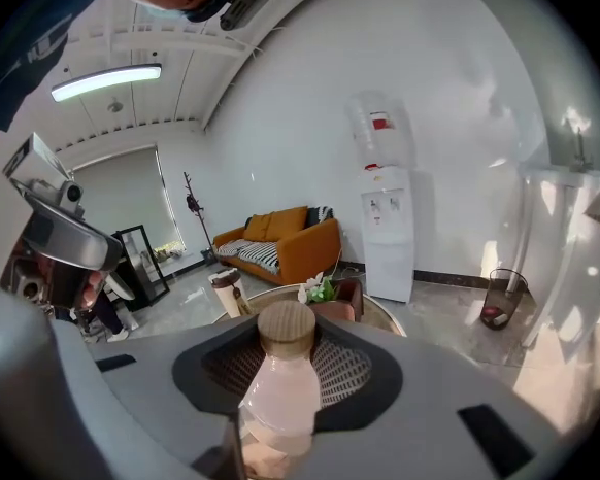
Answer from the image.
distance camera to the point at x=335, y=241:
1.40m
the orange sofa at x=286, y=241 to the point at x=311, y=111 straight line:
1.19m
